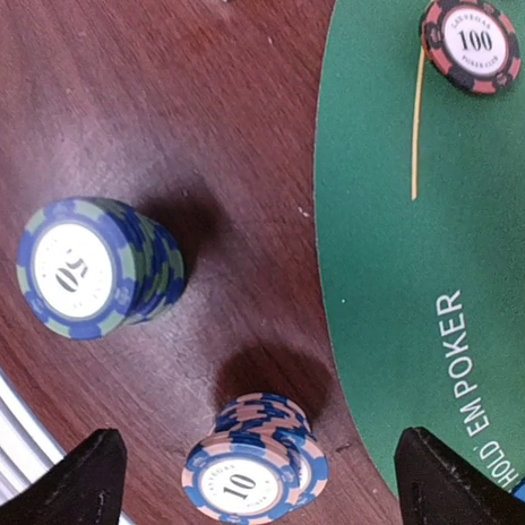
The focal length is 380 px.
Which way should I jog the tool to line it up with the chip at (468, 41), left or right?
right
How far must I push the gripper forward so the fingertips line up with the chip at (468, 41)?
66 millimetres
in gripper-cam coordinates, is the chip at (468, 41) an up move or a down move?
up
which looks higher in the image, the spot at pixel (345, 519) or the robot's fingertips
the robot's fingertips
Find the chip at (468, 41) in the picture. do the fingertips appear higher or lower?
lower
